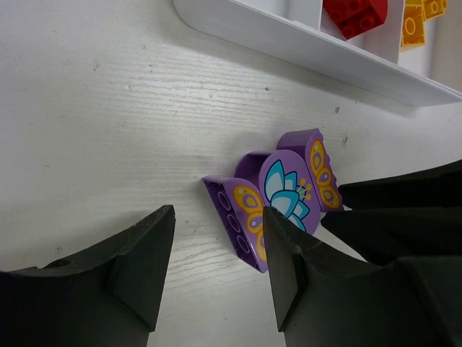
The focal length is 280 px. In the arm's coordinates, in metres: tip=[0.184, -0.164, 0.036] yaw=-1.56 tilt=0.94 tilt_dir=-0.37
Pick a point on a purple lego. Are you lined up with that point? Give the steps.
Purple lego: at (305, 142)
Spot straight below the gripper: (197, 200)
Gap right in the image ≈ 0.062 m
Gap up in the image ≈ 0.037 m
Image right, in the arm's axes = (cos(yaw), sin(yaw)) = (cos(-1.56), sin(-1.56)) = (0.011, -1.000)
Image up, in the arm's axes = (-sin(yaw), cos(yaw)) = (1.000, 0.011)
Move = gap right × image right + gap up × image up = 0.062 × (0.011, -1.000) + 0.037 × (1.000, 0.011) = (0.038, -0.062) m
Target = tip + move = (0.184, -0.164) + (0.038, -0.062) = (0.222, -0.226) m
Length of the move = √(0.038² + (-0.062)²) = 0.073 m
Lined up (within 0.02 m)? 0.073 ≥ 0.02, so no
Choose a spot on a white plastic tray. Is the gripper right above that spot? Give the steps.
White plastic tray: at (268, 27)
Spot straight below the gripper: (197, 200)
Gap right in the image ≈ 0.029 m
Gap up in the image ≈ 0.100 m
Image right, in the arm's axes = (cos(yaw), sin(yaw)) = (cos(-1.56), sin(-1.56)) = (0.011, -1.000)
Image up, in the arm's axes = (-sin(yaw), cos(yaw)) = (1.000, 0.011)
Move = gap right × image right + gap up × image up = 0.029 × (0.011, -1.000) + 0.100 × (1.000, 0.011) = (0.100, -0.028) m
Target = tip + move = (0.184, -0.164) + (0.100, -0.028) = (0.284, -0.192) m
Length of the move = √(0.100² + (-0.028)²) = 0.104 m
Lined up (within 0.02 m)? 0.104 ≥ 0.02, so no
